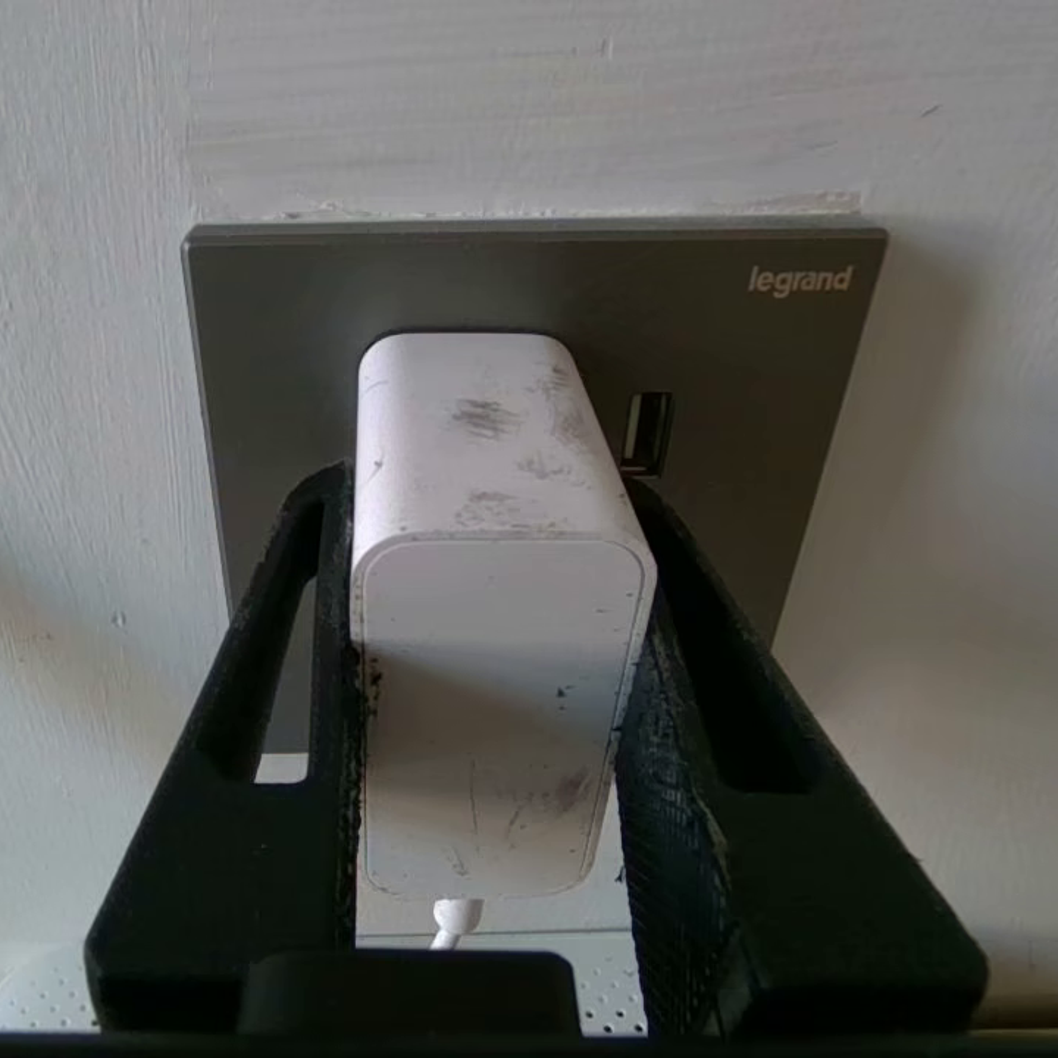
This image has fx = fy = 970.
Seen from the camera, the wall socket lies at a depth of 128 mm.
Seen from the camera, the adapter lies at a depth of 94 mm.
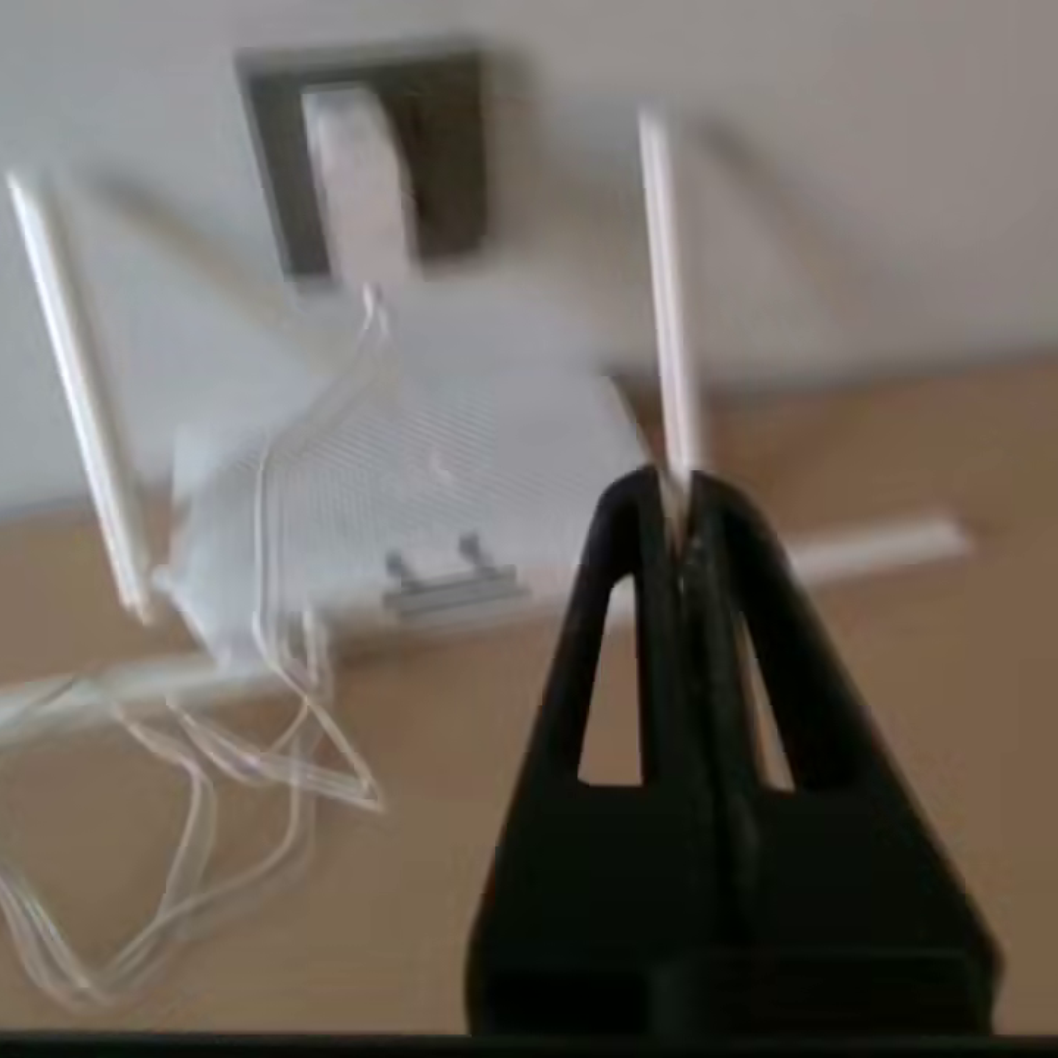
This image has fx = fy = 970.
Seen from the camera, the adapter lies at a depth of 358 mm.
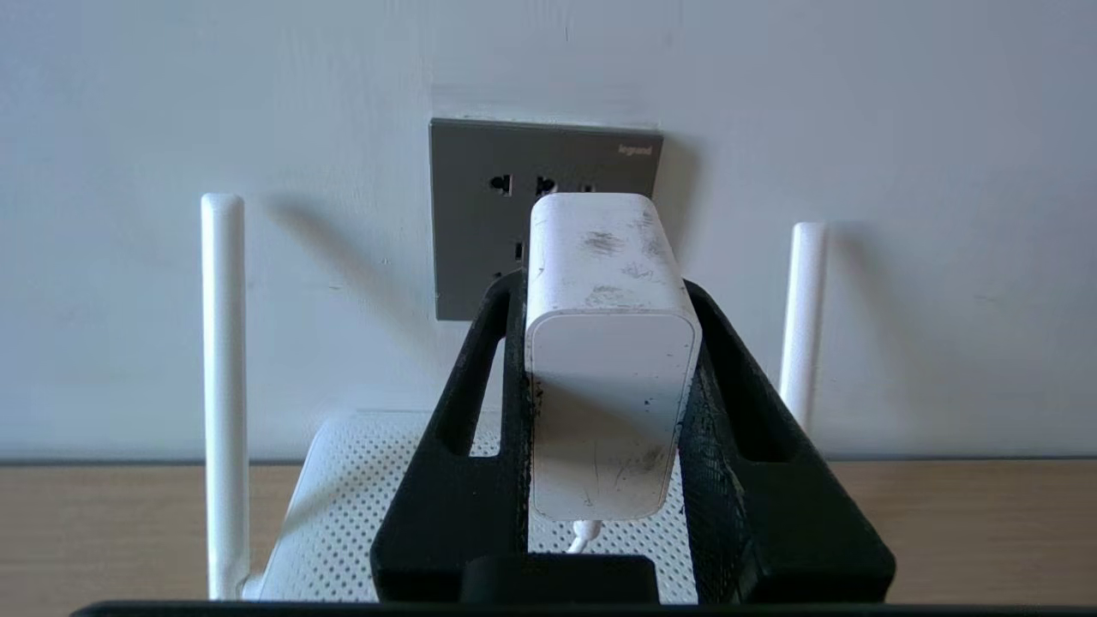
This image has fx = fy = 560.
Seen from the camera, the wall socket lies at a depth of 225 mm.
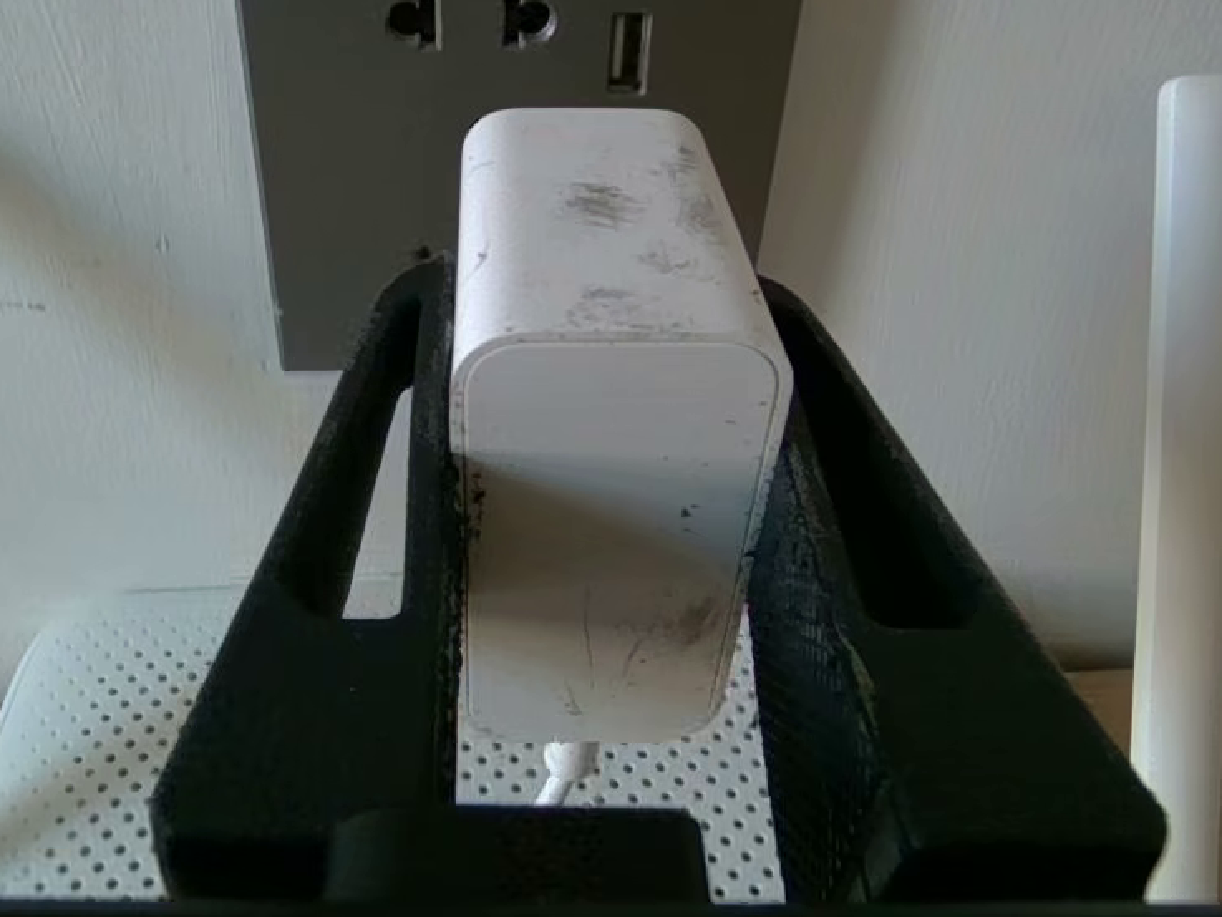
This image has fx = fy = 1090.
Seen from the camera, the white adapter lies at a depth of 95 mm.
